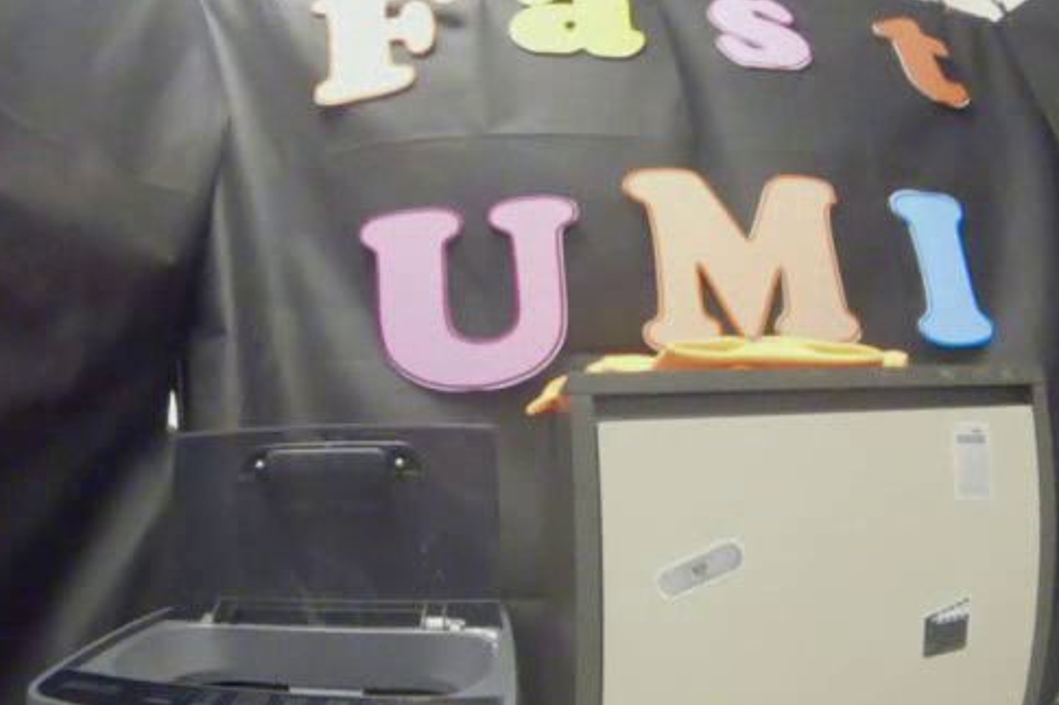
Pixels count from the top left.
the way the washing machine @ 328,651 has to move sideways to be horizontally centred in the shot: right.
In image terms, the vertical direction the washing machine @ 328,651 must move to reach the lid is up.
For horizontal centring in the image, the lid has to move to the right.
